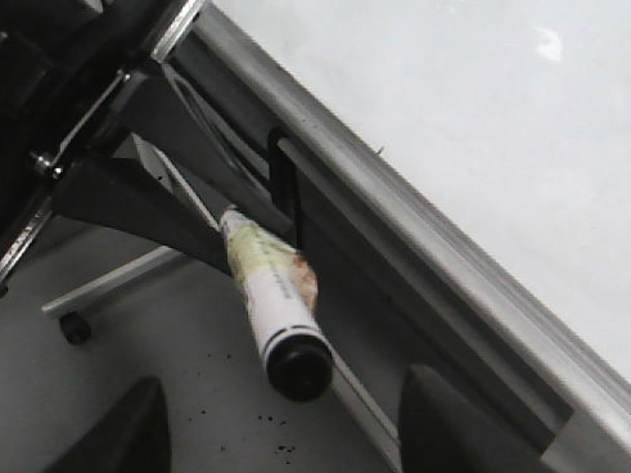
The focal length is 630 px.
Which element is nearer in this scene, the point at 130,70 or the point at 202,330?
the point at 130,70

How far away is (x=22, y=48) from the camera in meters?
0.186

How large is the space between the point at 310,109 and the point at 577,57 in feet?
0.463

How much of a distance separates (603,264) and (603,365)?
0.126 ft

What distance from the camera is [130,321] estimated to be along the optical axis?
1.296 metres

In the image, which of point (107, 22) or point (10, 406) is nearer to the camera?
point (107, 22)

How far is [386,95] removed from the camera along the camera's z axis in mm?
314

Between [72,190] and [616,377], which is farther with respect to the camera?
[616,377]

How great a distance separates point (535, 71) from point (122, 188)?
0.559ft

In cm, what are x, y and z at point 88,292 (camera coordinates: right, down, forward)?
(-47.1, 11.6, 128.4)

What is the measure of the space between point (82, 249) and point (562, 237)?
1311 mm

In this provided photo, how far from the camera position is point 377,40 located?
0.317 m

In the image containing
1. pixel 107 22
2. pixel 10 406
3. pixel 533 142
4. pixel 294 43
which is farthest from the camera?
pixel 10 406

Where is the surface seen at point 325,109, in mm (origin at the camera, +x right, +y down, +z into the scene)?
(5, -68, 342)

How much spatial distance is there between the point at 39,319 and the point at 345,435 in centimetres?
68.4

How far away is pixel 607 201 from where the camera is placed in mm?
243

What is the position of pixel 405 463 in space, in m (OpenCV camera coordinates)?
(0.016, 0.040, 0.111)

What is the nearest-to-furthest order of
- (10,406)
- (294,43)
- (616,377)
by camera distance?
1. (616,377)
2. (294,43)
3. (10,406)

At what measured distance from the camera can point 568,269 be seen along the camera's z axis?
0.252 metres

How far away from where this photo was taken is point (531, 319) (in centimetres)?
26.1

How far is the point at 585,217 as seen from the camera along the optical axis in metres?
0.248

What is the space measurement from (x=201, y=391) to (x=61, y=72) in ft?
3.557

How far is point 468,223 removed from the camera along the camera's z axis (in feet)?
0.924
